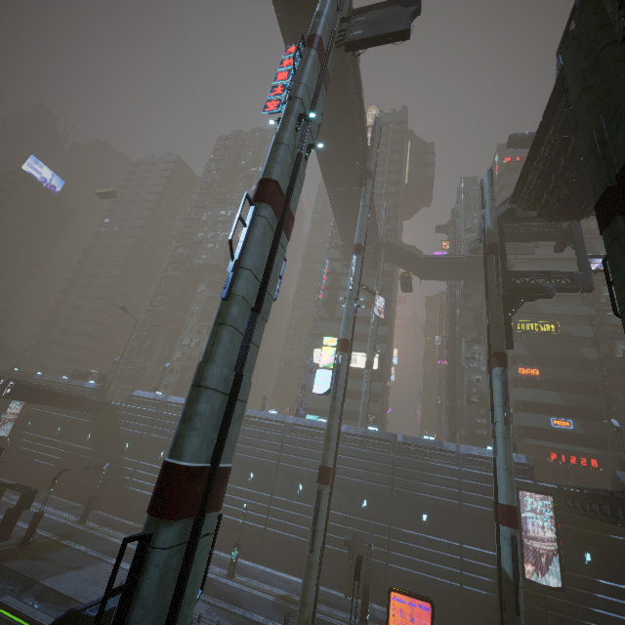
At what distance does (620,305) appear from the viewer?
26.3 ft

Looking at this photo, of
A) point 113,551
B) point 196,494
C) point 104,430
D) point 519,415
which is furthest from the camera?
point 104,430

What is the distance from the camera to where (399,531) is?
2845 centimetres

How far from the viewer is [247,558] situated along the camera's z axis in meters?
30.9

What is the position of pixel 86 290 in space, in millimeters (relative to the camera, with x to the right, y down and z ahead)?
(-55207, -5366, 76312)

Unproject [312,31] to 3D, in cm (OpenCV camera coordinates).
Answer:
(2, -1297, 1444)

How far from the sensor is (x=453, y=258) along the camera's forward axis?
145ft

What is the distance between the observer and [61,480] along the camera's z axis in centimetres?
3994

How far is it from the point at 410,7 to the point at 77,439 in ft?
182

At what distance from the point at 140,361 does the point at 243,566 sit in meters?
44.1

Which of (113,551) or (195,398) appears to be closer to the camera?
(195,398)

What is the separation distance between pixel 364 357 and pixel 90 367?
204 feet

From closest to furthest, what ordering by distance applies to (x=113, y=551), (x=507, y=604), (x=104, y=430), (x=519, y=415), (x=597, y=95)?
(x=597, y=95) < (x=507, y=604) < (x=113, y=551) < (x=519, y=415) < (x=104, y=430)

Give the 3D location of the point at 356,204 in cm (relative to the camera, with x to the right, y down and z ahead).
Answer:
(587, -1424, 4125)

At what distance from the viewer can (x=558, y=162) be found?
1869 cm

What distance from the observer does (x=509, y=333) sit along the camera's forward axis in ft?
73.7

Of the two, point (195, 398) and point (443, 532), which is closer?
point (195, 398)

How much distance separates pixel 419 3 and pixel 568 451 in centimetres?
4577

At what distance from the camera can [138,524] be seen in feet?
114

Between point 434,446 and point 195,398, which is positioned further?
point 434,446

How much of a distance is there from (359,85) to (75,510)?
53831 millimetres

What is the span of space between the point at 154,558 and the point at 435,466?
96.4 feet

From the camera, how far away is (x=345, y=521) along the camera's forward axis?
29875mm
